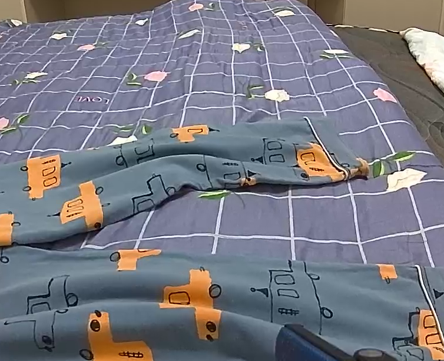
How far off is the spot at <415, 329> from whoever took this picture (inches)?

12.0 in from the camera.

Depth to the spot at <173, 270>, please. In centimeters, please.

33.2 cm from the camera.

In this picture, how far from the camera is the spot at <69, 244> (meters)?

Somewhere near 0.388 m.

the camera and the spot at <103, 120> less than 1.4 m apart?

Yes

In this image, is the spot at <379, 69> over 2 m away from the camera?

No

